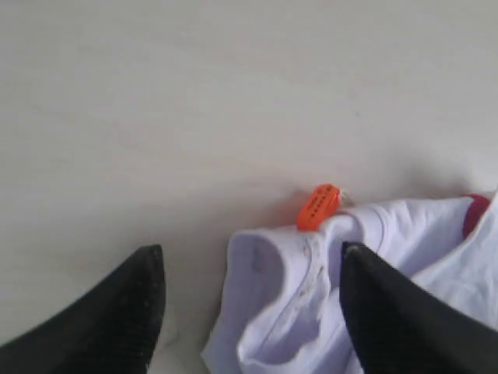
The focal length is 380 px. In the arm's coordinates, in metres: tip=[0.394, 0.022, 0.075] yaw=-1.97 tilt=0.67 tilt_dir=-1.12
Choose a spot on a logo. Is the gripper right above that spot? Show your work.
Logo: pixel (476, 214)
Spot straight below the gripper: (165, 249)
Offset right in the image: about 0.226 m
Offset up in the image: about 0.020 m
Image right, in the arm's axes = (cos(yaw), sin(yaw)) = (cos(-1.97), sin(-1.97)) = (-0.389, -0.921)
Image up, in the arm's axes = (-sin(yaw), cos(yaw)) = (0.921, -0.389)
Move = offset right * image right + offset up * image up = 0.226 * (-0.389, -0.921) + 0.020 * (0.921, -0.389) = (-0.069, -0.216) m
Target = tip + move = (0.394, 0.022) + (-0.069, -0.216) = (0.325, -0.194) m
Distance to move = sqrt((-0.069)^2 + (-0.216)^2) = 0.227 m
Lined up (within 0.02 m)? 0.227 >= 0.02, so no
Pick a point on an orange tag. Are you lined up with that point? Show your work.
Orange tag: pixel (318, 207)
Spot straight below the gripper: (165, 249)
Offset right in the image: about 0.082 m
Offset up in the image: about 0.023 m
Image right, in the arm's axes = (cos(yaw), sin(yaw)) = (cos(-1.97), sin(-1.97)) = (-0.389, -0.921)
Image up, in the arm's axes = (-sin(yaw), cos(yaw)) = (0.921, -0.389)
Move = offset right * image right + offset up * image up = 0.082 * (-0.389, -0.921) + 0.023 * (0.921, -0.389) = (-0.011, -0.084) m
Target = tip + move = (0.394, 0.022) + (-0.011, -0.084) = (0.383, -0.062) m
Distance to move = sqrt((-0.011)^2 + (-0.084)^2) = 0.085 m
Lined up (within 0.02 m)? 0.085 >= 0.02, so no
